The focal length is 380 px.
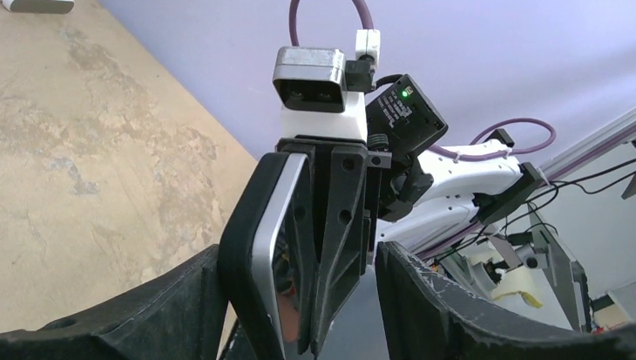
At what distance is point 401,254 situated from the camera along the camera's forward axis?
4.85 inches

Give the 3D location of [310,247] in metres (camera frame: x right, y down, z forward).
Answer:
(-0.004, 0.039, 0.216)

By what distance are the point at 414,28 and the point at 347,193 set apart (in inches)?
21.12

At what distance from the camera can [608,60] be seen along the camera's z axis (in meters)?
0.642

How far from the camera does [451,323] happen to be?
70 mm

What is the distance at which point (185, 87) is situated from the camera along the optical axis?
0.774 meters

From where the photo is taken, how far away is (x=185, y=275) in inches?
4.04

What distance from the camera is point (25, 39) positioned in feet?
1.644

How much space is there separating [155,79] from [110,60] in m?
0.080

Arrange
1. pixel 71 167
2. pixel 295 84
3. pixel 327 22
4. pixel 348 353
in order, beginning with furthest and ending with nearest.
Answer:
pixel 327 22 → pixel 348 353 → pixel 71 167 → pixel 295 84

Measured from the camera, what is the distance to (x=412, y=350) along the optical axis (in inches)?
3.76

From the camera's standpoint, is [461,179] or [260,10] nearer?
[461,179]

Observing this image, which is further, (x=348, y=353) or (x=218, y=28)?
(x=218, y=28)

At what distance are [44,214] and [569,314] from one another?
87.1 centimetres

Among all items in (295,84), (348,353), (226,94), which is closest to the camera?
(295,84)

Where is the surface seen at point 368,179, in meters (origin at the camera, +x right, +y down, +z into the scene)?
(0.035, 0.000, 0.262)

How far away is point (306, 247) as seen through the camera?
0.691 feet

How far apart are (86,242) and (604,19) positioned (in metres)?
0.825

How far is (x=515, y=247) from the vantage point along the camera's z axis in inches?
35.76

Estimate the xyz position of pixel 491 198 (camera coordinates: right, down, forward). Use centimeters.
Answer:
(24.4, 2.6, 51.9)

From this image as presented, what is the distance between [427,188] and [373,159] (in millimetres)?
152

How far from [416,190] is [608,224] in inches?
119.53
